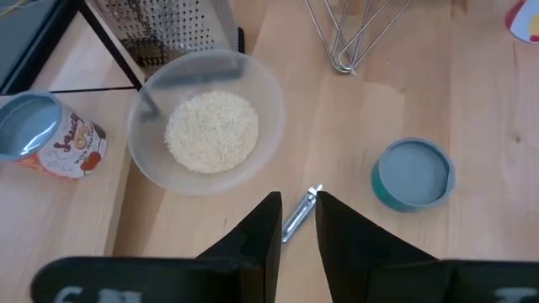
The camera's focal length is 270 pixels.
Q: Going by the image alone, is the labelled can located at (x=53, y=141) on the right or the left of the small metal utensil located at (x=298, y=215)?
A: left
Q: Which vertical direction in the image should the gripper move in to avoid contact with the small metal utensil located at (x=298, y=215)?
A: up
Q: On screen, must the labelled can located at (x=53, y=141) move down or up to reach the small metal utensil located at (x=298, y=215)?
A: down
